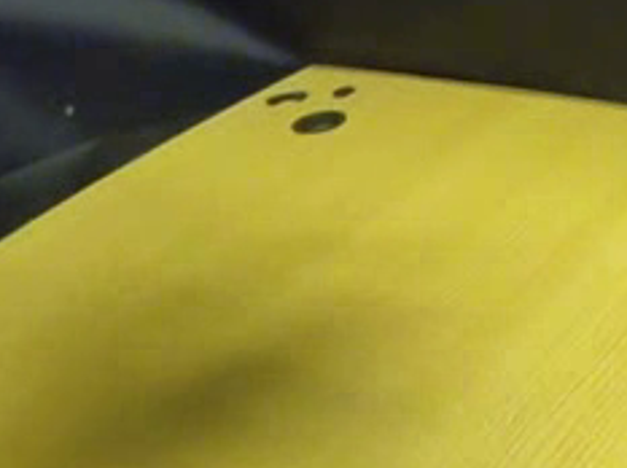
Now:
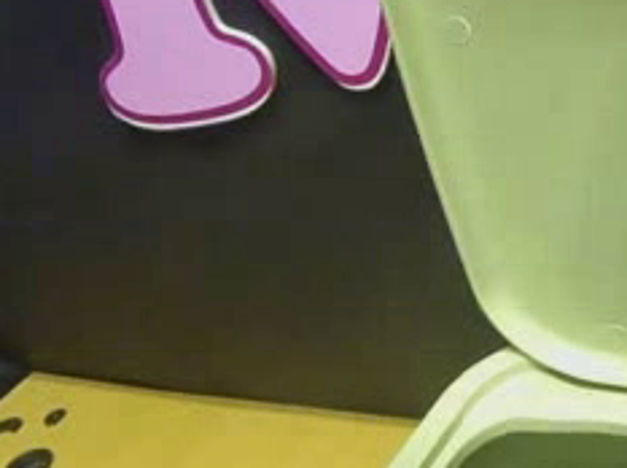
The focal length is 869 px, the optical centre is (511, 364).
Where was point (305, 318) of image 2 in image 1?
out of view
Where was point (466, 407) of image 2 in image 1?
out of view
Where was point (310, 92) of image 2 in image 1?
out of view
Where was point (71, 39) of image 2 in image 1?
out of view
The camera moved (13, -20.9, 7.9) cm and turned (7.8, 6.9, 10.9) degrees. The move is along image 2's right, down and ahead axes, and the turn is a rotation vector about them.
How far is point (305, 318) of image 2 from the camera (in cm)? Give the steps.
Match in image 1: out of view, so can't triangulate
Estimated depth ≈ 58.3 cm
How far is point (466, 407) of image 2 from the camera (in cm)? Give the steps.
Match in image 1: out of view, so can't triangulate
Estimated depth ≈ 24.7 cm
